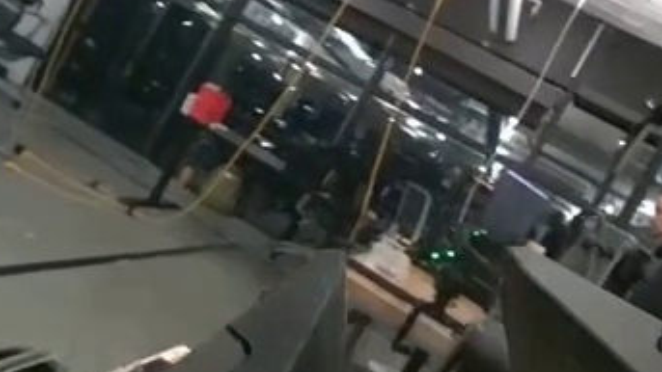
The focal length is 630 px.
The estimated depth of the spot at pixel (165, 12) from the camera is 16.8 feet.
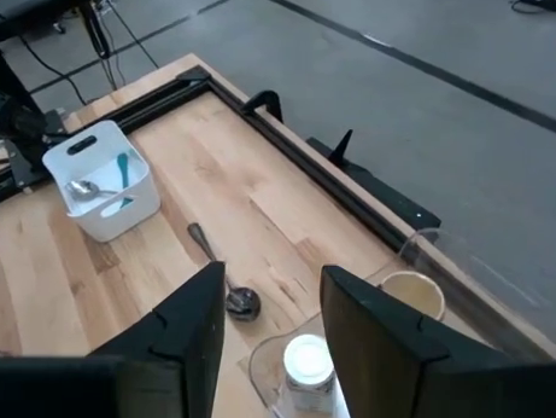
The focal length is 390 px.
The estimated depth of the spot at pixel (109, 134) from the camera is 2.3 feet.
